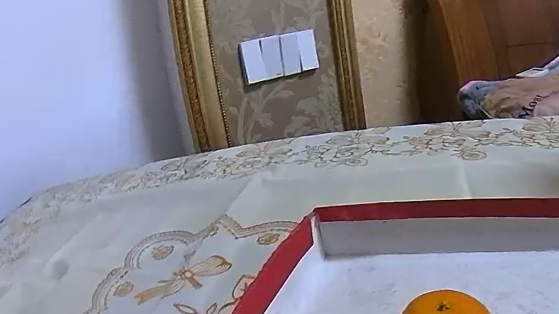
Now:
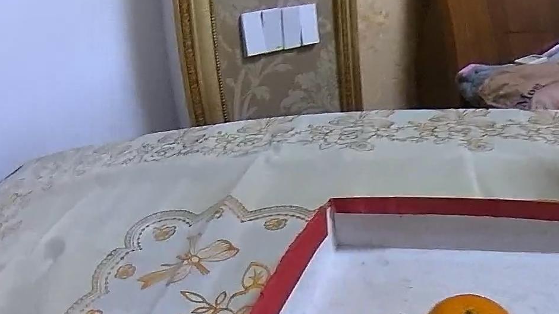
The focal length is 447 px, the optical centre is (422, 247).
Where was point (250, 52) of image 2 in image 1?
[251, 80]
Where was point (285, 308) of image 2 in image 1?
[267, 313]
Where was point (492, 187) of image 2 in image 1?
[484, 191]
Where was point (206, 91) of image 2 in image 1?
[209, 120]
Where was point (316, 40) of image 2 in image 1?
[315, 65]
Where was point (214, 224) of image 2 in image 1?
[208, 241]
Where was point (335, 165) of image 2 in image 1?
[329, 181]
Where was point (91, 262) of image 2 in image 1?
[93, 282]
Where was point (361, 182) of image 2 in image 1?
[353, 196]
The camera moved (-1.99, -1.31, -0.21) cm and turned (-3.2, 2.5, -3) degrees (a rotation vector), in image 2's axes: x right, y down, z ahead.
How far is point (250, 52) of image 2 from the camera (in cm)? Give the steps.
In image 1: (251, 80)
Lens distortion: too large to triangulate
Depth ≈ 75.7 cm
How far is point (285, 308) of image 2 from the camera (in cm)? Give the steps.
In image 1: (267, 313)
Lens distortion: too large to triangulate
Depth ≈ 21.1 cm
